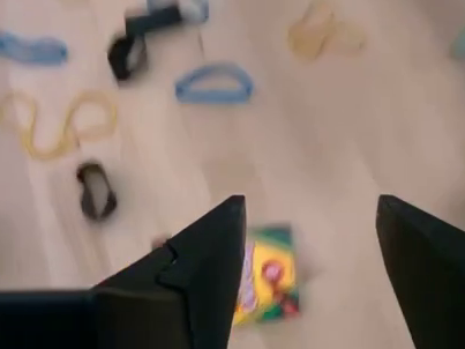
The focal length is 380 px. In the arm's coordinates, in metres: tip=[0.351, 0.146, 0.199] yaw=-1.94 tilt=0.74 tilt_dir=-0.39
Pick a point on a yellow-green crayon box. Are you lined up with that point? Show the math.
Yellow-green crayon box: pixel (268, 288)
Going straight down, the gripper lands at: (290, 268)
Gap right in the picture ≈ -0.018 m
Gap up in the picture ≈ -0.015 m
Picture right, in the arm's axes = (cos(yaw), sin(yaw)) = (cos(-1.94), sin(-1.94)) = (-0.361, -0.933)
Picture up, in the arm's axes = (-sin(yaw), cos(yaw)) = (0.933, -0.361)
Move = gap right × picture right + gap up × picture up = -0.018 × (-0.361, -0.933) + (-0.015) × (0.933, -0.361) = (-0.007, 0.022) m
New position = tip + move = (0.351, 0.146) + (-0.007, 0.022) = (0.344, 0.168) m
Distance to move = √((-0.007)² + 0.022²) = 0.023 m
Lined up (within 0.02 m)? 0.023 ≥ 0.02, so no
